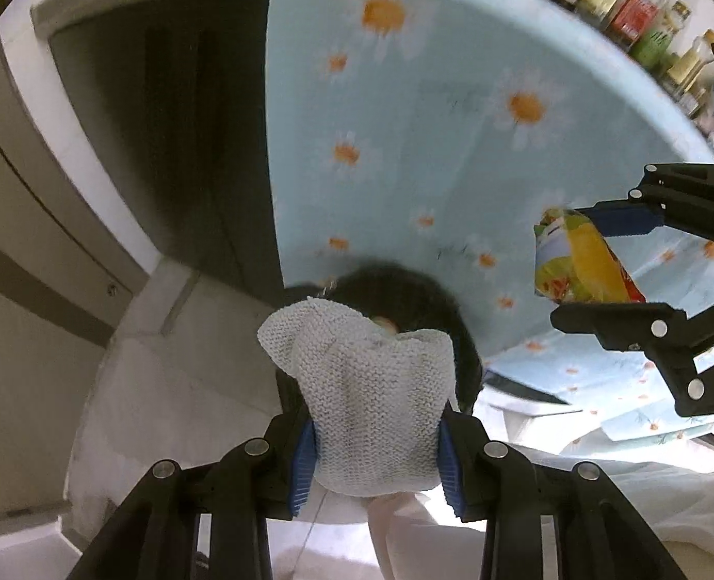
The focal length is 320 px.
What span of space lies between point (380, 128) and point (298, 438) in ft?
0.711

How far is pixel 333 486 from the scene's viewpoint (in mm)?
100

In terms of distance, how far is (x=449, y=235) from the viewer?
0.990ft

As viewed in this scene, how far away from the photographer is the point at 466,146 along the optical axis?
20.2 cm

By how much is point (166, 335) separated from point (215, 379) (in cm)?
20.4

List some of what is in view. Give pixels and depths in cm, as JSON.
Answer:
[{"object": "packet", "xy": [583, 264], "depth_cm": 11.1}, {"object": "black trash bin", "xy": [418, 295], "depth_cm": 41.2}, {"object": "light blue daisy cloth", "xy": [428, 119], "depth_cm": 19.5}, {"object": "crumpled white knitted cloth", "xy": [371, 398], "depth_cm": 9.4}]

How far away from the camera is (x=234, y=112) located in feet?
0.888

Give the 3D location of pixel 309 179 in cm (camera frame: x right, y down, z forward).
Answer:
(-4.7, -10.8, 29.8)

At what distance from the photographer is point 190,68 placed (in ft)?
0.729

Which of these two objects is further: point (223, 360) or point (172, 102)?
point (223, 360)

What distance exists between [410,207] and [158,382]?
2.819ft

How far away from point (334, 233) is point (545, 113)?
0.269 m

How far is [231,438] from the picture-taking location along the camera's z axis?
2.485ft

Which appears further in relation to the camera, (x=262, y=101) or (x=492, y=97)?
(x=262, y=101)

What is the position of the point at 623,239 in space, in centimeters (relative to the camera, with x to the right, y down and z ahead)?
(21.1, -4.5, 18.7)

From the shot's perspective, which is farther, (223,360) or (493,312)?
(223,360)

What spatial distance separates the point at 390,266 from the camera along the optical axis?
0.399 m

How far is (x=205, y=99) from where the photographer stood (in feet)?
0.857
